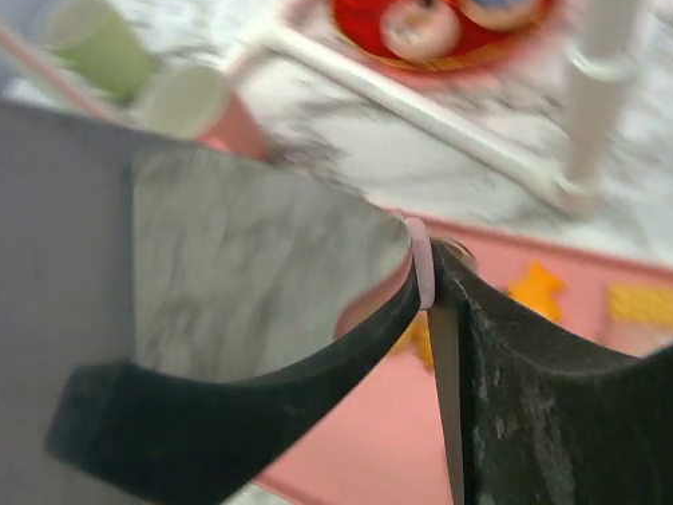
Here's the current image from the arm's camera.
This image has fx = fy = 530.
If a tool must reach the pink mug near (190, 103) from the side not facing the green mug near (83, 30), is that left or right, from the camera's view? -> right
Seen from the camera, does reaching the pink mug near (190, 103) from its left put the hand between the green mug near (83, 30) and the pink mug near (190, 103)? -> yes
